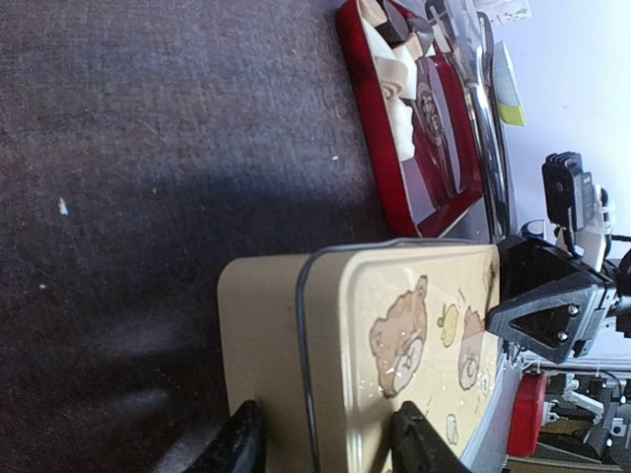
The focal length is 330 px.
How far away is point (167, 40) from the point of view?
90 millimetres

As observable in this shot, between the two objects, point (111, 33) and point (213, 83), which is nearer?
point (111, 33)

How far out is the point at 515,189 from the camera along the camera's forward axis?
2.206ft

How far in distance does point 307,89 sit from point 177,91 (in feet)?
0.219

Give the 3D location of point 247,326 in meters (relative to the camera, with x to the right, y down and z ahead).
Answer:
(-0.021, 0.022, 0.089)

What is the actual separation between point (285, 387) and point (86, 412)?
0.059 m

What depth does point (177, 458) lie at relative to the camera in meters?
0.088

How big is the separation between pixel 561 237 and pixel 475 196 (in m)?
0.094

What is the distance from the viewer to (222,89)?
0.356ft

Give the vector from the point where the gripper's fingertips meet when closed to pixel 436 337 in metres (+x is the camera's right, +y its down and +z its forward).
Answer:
(0.041, -0.019, 0.024)

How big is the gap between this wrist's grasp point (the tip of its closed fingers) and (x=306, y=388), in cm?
2.6

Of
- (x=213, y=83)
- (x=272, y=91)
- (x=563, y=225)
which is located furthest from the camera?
(x=563, y=225)

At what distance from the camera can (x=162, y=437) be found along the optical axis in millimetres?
85

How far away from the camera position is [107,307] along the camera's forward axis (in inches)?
3.06

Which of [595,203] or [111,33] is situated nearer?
[111,33]

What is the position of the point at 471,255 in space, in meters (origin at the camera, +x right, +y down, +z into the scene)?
(0.077, 0.005, 0.161)

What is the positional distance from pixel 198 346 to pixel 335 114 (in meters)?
0.125

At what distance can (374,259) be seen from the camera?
8.3 cm

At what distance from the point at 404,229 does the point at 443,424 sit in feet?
0.356

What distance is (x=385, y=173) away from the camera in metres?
0.178

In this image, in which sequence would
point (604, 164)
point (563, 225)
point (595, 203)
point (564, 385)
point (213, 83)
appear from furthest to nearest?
point (564, 385), point (604, 164), point (563, 225), point (595, 203), point (213, 83)

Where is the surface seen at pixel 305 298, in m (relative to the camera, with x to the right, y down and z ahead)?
(-0.004, 0.012, 0.076)

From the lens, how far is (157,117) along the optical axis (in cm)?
9.0

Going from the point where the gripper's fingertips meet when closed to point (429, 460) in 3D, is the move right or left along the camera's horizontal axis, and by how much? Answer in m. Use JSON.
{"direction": "right", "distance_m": 0.022}

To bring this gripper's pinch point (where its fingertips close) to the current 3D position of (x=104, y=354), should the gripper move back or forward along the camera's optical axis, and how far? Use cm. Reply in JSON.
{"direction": "back", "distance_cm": 1.8}

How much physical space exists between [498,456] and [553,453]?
9.057 ft
